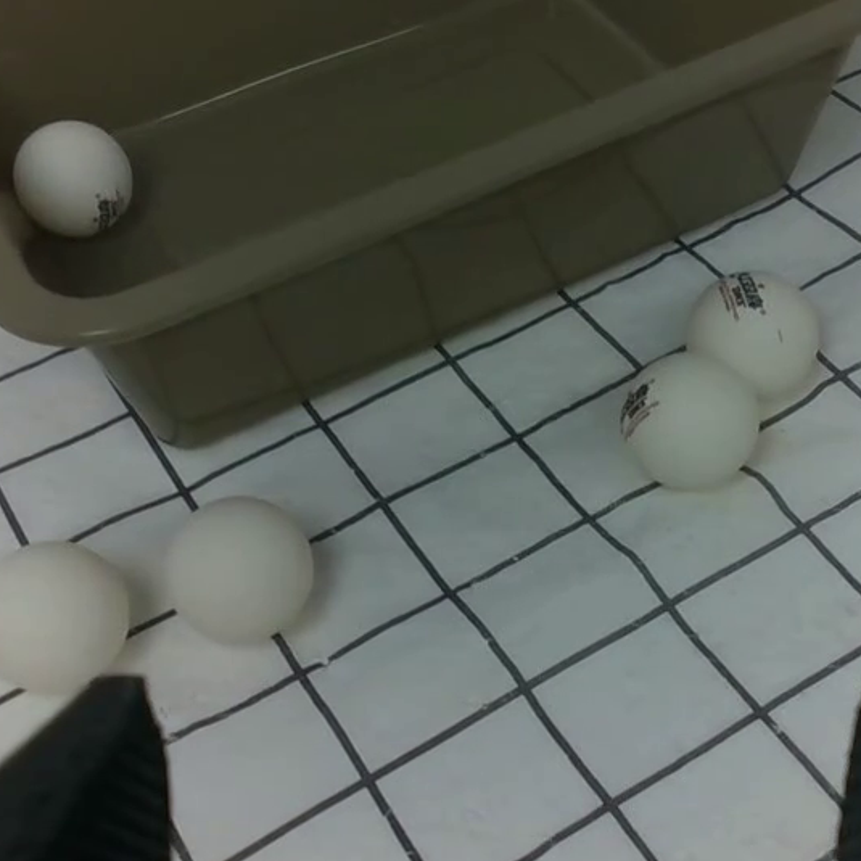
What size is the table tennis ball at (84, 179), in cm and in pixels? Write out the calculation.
Physical size ≈ 4.0 cm
Edges: (13, 179), (132, 179)
Size in the image = 132 − 13 = 119 px
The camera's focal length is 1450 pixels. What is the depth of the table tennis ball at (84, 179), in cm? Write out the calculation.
Depth = focal length × physical size ÷ size in the image = 1450 × 4.0 ÷ 119 = 48.7 cm
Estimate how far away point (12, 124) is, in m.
0.519
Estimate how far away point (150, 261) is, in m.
0.496
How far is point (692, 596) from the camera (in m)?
0.402
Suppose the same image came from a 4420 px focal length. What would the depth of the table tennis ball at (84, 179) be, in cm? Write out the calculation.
Depth = focal length × physical size ÷ size in the image = 4420 × 4.0 ÷ 119 = 148.6 cm
